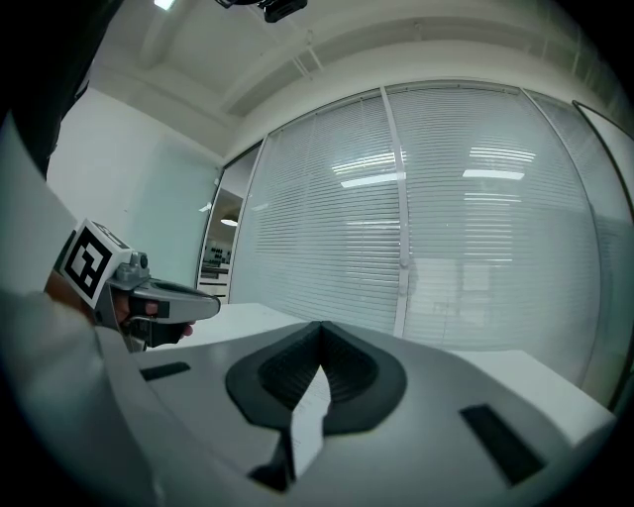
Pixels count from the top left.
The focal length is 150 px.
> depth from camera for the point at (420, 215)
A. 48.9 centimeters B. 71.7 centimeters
A
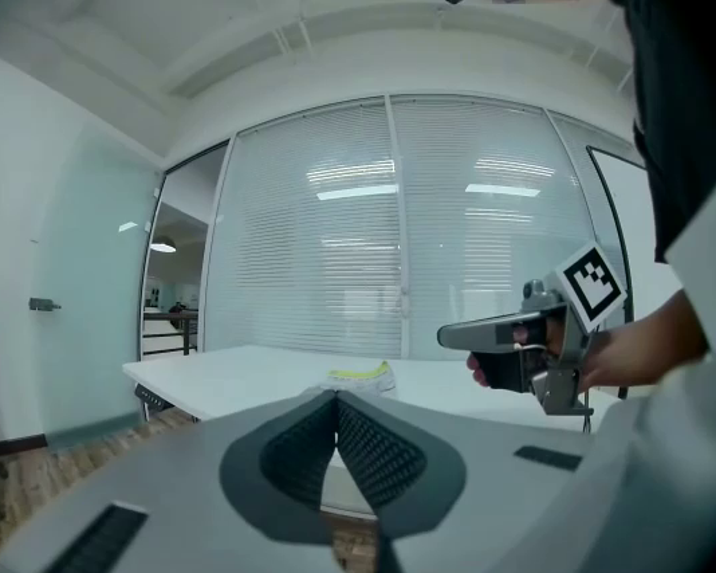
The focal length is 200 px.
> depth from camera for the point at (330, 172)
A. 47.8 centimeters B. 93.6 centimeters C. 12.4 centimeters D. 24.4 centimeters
B
